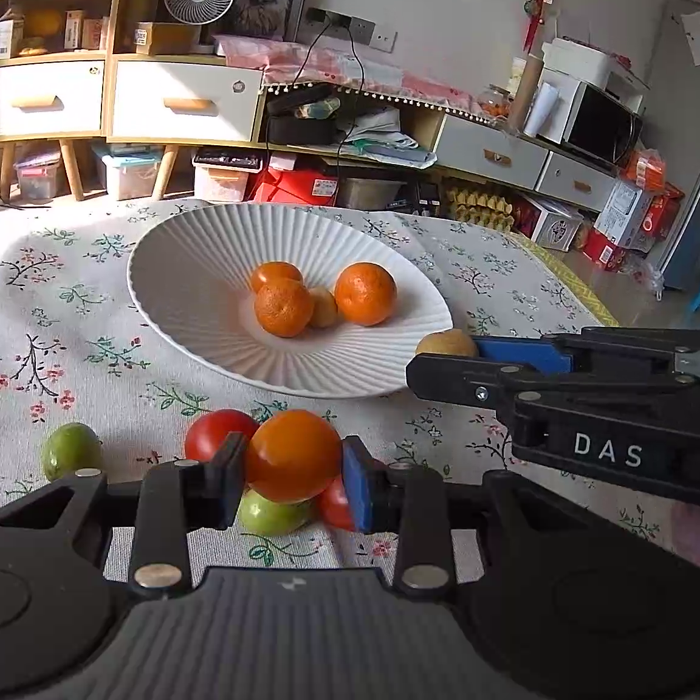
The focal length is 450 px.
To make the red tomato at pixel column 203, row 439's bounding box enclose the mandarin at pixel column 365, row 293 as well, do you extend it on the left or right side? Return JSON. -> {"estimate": "right"}
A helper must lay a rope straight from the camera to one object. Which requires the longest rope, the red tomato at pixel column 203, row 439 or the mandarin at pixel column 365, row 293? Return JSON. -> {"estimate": "the mandarin"}
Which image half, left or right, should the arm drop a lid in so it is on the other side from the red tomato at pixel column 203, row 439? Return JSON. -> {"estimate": "right"}
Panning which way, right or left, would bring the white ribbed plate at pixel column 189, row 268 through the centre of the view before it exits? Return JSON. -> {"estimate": "left"}
